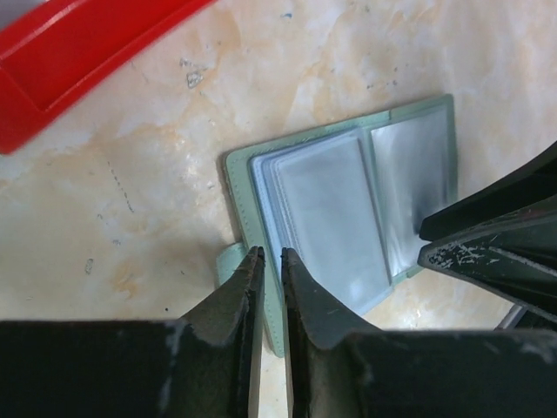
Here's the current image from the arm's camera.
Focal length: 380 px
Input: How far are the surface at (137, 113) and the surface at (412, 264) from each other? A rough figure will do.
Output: ~178 mm
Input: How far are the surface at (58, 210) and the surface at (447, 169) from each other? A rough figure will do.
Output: ~224 mm
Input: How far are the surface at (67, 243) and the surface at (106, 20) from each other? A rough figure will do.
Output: ~80 mm
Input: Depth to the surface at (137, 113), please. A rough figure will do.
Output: ~146 mm
